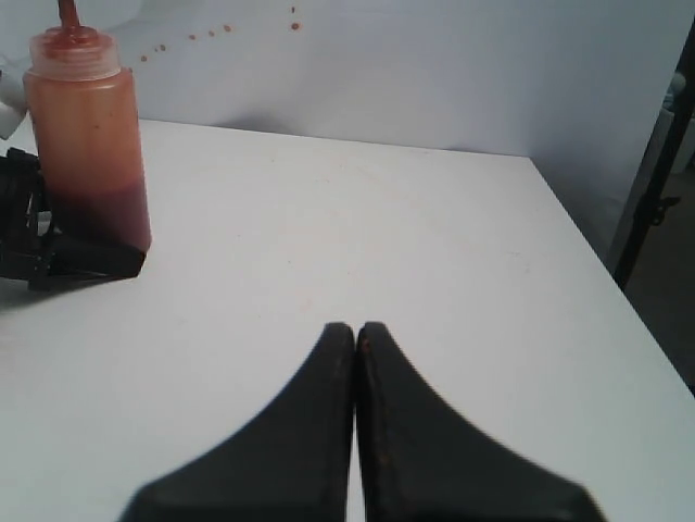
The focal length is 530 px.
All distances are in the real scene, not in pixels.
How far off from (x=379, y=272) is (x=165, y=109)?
406 mm

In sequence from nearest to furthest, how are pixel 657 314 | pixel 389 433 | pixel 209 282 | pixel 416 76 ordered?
1. pixel 389 433
2. pixel 209 282
3. pixel 416 76
4. pixel 657 314

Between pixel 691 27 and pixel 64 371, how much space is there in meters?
0.720

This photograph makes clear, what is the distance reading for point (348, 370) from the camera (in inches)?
3.72

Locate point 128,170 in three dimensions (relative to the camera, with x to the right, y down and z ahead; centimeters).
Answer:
(-16.3, -5.1, 40.0)

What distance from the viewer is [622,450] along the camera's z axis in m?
0.333

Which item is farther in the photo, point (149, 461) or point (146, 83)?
point (146, 83)

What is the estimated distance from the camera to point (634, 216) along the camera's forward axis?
779 mm

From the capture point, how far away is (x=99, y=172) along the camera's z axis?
39.3cm

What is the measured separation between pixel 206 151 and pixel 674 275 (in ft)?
5.592

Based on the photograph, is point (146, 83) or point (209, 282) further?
point (146, 83)

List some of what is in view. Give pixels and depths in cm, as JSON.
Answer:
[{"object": "bottle", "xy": [88, 143], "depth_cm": 38.0}]

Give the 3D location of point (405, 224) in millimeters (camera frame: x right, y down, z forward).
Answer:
(59, -15, 543)

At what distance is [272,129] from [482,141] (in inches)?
11.16

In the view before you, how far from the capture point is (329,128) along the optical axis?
71.9cm

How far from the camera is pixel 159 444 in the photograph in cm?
30.3

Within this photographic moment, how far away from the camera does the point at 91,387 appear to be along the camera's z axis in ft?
1.086

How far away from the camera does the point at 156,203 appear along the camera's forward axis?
52.6 cm
